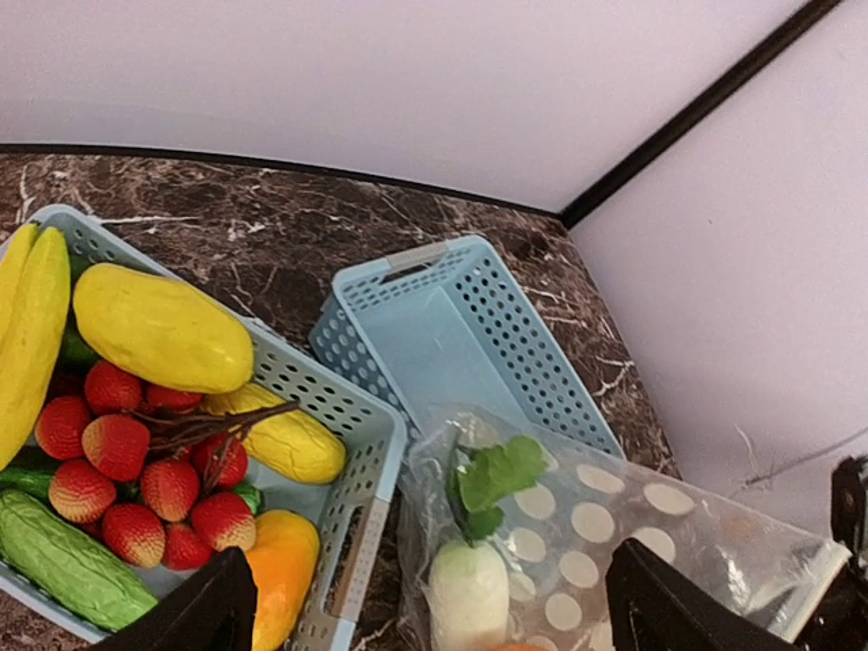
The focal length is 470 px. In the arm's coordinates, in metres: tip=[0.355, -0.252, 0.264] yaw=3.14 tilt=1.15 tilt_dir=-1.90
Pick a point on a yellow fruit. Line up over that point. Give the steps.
Yellow fruit: at (155, 326)
Where the gripper would land: (220, 588)
Offset right in the picture: about -0.079 m
Offset up in the picture: about 0.117 m
Picture right, in the arm's axes = (cos(yaw), sin(yaw)) = (cos(3.14), sin(3.14)) = (-1.000, 0.002)
Picture up, in the arm's axes = (-sin(yaw), cos(yaw)) = (-0.002, -1.000)
Move = offset right * picture right + offset up * picture up = -0.079 * (-1.000, 0.002) + 0.117 * (-0.002, -1.000) = (0.079, -0.117) m
Goal = tip + move = (0.355, -0.252) + (0.079, -0.117) = (0.434, -0.369) m
Length of the move = sqrt(0.079^2 + (-0.117)^2) = 0.141 m
Lined up before the move (within 0.02 m)? 0.141 >= 0.02, so no
